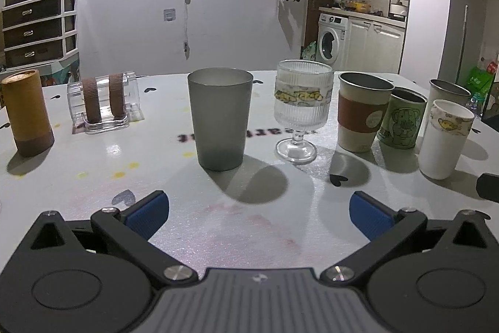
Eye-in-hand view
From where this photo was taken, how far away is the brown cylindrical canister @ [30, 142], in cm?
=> Around 30.7 centimetres.
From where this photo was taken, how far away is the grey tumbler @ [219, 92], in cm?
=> Around 27.9 centimetres.
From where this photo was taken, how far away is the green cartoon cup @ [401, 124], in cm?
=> Around 38.5 centimetres.
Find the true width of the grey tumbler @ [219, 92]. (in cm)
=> Looks like 6.4 centimetres.
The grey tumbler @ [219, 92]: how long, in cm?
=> It's 12.7 centimetres long.
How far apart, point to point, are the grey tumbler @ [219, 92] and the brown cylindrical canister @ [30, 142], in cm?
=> Somewhere around 31.2 centimetres.
